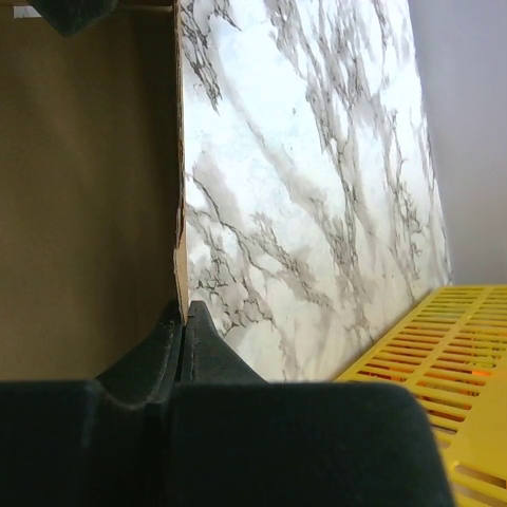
**Question:** Tell me the distance between the camera and the cardboard at (24, 190). I need it in inches.
**Answer:** Roughly 6.5 inches.

**Question:** Could you work out how far sideways the hand must move to line up with the cardboard at (24, 190), in inches?
**Answer:** I'd say 2.6 inches to the left.

